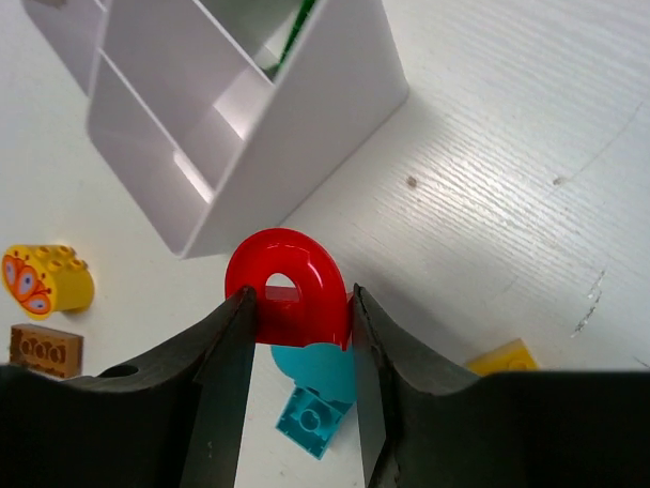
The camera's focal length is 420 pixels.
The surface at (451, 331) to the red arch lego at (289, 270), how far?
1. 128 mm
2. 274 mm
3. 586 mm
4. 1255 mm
1

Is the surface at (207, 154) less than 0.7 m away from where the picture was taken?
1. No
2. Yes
2

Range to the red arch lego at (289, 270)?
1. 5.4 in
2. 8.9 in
1

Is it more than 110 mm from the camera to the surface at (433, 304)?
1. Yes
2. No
1

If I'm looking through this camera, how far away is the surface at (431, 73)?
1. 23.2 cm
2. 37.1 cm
1

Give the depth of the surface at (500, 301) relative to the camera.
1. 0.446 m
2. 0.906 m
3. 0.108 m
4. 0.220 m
4

